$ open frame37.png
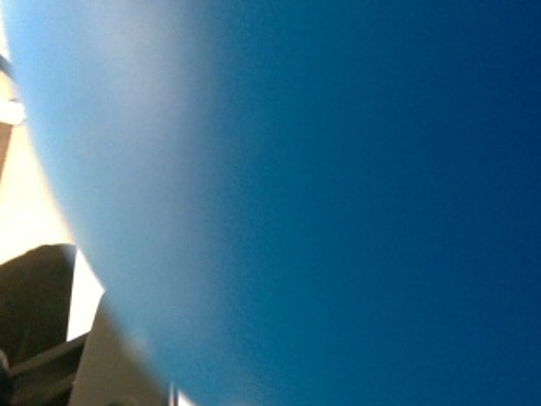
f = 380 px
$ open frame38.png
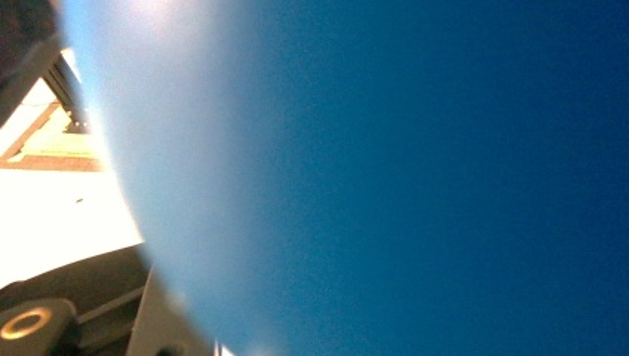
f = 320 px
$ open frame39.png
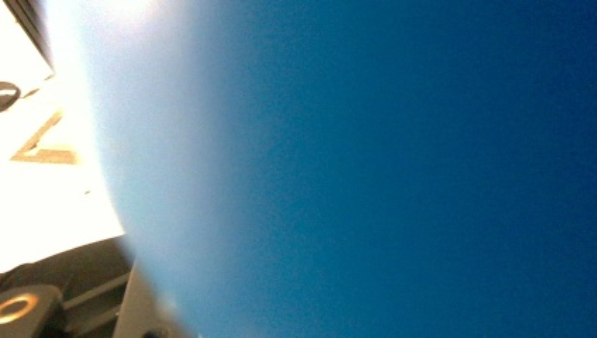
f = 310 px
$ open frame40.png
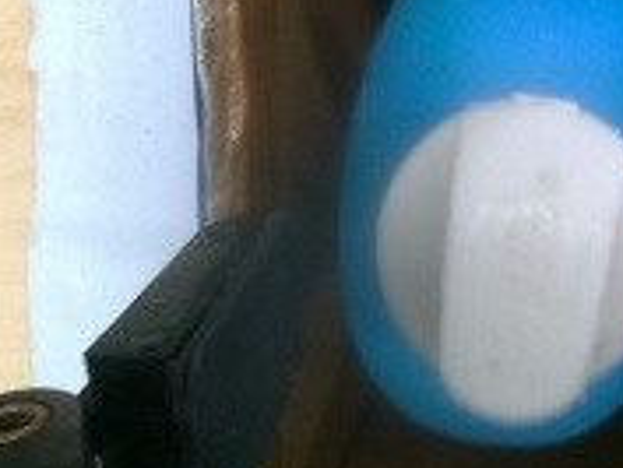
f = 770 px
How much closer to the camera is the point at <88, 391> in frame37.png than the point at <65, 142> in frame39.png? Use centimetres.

123.9 centimetres

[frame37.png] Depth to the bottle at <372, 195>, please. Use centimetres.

roughly 4.5 centimetres

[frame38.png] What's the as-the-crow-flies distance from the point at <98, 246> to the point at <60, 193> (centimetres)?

roughly 31.9 centimetres

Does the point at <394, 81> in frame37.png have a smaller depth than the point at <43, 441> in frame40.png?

yes

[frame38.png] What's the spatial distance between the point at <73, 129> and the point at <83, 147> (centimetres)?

roughly 14.5 centimetres

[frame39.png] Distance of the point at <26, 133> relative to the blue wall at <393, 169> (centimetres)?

roughly 179.1 centimetres

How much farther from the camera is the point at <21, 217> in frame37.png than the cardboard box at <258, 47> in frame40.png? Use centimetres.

106.3 centimetres

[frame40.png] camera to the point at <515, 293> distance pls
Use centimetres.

roughly 7.6 centimetres

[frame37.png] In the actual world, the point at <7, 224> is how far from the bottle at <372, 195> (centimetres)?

roughly 140.0 centimetres

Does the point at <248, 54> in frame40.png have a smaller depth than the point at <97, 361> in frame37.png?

no

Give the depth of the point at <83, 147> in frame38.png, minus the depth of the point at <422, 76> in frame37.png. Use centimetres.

125.1 centimetres

